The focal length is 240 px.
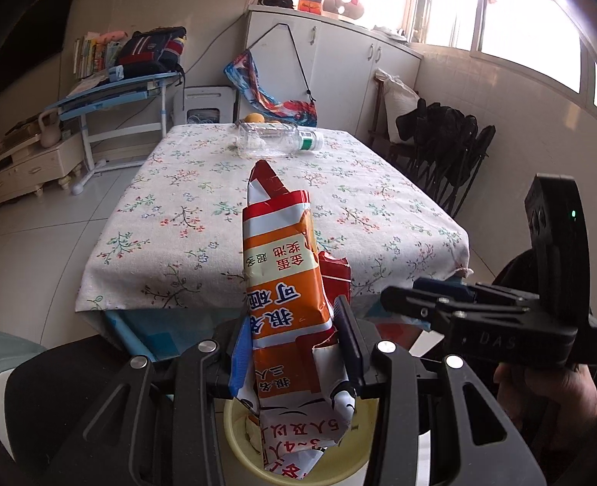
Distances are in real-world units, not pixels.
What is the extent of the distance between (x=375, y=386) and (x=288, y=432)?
0.046 metres

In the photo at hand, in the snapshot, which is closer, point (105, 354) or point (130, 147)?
point (105, 354)

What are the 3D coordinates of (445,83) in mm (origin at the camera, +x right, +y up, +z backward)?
(939, 1011, -1022)

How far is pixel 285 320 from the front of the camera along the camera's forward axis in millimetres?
95

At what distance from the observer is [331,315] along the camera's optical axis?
10.3 centimetres

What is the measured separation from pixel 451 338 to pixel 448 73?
1671mm

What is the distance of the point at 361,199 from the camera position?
0.329 metres

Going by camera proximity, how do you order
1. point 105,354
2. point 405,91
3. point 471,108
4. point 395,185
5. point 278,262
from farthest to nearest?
1. point 405,91
2. point 471,108
3. point 395,185
4. point 105,354
5. point 278,262

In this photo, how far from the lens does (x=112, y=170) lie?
1144 millimetres

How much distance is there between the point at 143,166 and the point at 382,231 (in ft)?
1.230

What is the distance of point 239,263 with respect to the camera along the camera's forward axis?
19.9 cm

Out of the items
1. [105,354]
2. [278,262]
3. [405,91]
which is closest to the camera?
[278,262]

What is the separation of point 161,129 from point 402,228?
4.592 ft

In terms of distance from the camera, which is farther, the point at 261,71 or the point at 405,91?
the point at 405,91

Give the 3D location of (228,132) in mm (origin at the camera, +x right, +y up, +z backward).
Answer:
(-159, 255, -485)

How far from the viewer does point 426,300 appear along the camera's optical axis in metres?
0.134

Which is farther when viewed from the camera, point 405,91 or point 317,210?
point 405,91

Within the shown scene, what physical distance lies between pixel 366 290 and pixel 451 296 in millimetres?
105

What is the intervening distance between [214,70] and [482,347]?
1649 mm

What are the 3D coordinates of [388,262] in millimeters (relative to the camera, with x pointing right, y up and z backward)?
(98, -21, -243)

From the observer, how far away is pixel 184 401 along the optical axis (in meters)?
0.049

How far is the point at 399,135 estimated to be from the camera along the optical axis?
3.874 ft

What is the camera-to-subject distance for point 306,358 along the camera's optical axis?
8.8 centimetres
